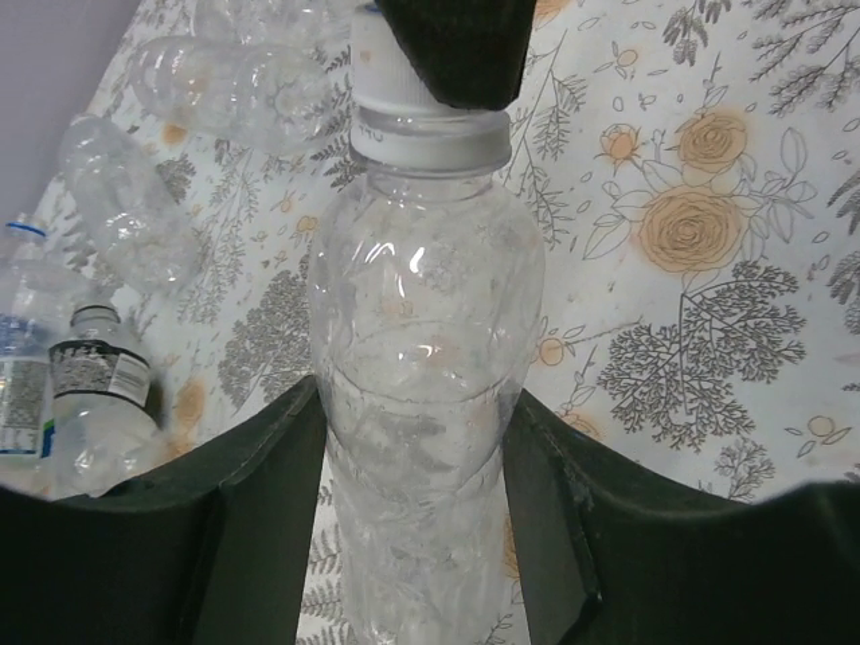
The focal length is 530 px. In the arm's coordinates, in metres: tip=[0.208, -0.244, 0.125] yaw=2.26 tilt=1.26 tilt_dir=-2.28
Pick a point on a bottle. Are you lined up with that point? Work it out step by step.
Bottle: at (261, 97)
Where the gripper would land, going straight down: (414, 391)
Offset right in the image ≈ -0.141 m
Offset up in the image ≈ 0.211 m
Image right, in the arm's axes = (cos(yaw), sin(yaw)) = (cos(2.26), sin(2.26)) = (-0.636, 0.772)
Image up, in the arm's axes = (-sin(yaw), cos(yaw)) = (-0.772, -0.636)
Move = offset right * image right + offset up * image up = -0.141 * (-0.636, 0.772) + 0.211 * (-0.772, -0.636) = (-0.073, -0.243) m
New position = tip + move = (0.208, -0.244) + (-0.073, -0.243) = (0.135, -0.487) m
Distance to move = sqrt((-0.073)^2 + (-0.243)^2) = 0.254 m
Lined up (within 0.02 m)? 0.254 >= 0.02, so no
